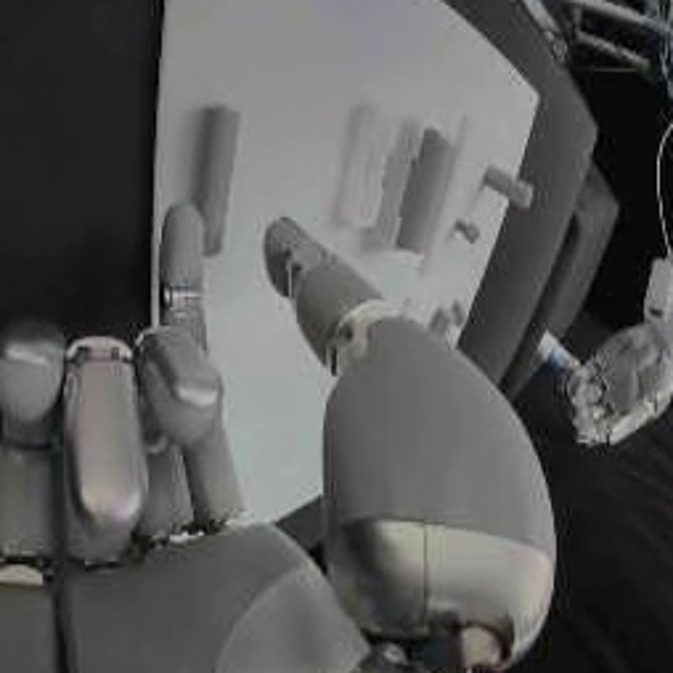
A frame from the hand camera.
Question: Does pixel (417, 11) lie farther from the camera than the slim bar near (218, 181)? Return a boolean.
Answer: true

